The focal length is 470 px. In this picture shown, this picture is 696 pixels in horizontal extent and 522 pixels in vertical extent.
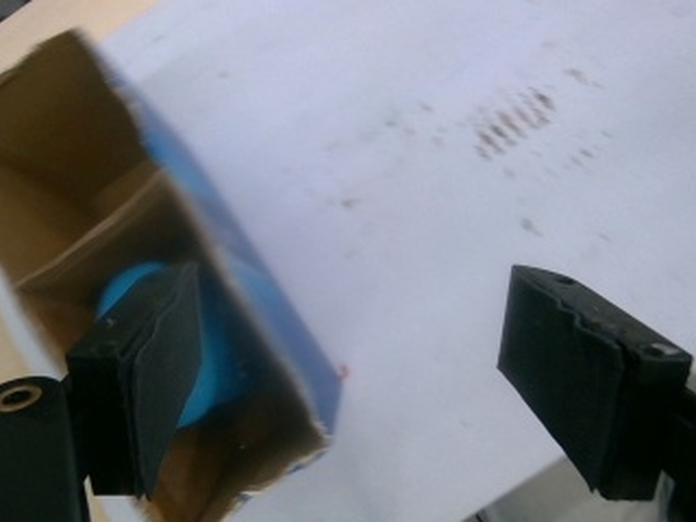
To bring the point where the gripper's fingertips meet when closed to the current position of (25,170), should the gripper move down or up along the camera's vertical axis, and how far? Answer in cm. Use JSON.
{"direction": "up", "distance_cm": 7.0}

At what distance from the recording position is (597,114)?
1.308 ft

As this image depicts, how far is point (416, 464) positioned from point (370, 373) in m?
0.079

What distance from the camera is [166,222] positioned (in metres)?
0.260

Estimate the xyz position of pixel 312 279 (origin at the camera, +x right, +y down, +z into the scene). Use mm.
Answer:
(-30, 15, 386)

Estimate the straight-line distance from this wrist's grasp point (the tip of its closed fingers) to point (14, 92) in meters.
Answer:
0.263

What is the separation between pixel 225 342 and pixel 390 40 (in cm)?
29.7

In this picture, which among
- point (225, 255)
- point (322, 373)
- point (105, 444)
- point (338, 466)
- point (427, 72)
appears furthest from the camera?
point (427, 72)

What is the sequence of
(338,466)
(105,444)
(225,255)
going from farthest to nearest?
(338,466) → (225,255) → (105,444)

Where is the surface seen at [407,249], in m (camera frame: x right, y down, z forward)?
(0.047, -0.010, 0.389)

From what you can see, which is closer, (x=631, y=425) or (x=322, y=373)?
(x=631, y=425)

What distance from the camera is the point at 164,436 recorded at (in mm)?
79

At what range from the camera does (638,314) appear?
0.387 metres

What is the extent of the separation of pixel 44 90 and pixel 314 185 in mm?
202

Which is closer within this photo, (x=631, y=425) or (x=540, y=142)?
(x=631, y=425)

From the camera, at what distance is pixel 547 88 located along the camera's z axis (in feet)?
1.312

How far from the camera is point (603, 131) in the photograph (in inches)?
15.66

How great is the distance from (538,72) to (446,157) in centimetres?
10.3

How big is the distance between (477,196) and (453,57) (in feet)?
0.390

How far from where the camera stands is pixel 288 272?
386mm

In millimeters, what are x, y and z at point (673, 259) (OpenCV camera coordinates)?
(252, -1, 390)

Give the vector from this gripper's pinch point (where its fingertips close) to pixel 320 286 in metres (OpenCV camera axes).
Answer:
(-0.022, 0.013, 0.272)

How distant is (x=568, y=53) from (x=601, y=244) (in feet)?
0.521

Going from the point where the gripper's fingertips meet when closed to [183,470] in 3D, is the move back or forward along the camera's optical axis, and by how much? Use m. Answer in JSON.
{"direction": "forward", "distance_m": 0.147}

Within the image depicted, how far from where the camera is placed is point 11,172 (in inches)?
11.36

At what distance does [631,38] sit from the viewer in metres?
0.404
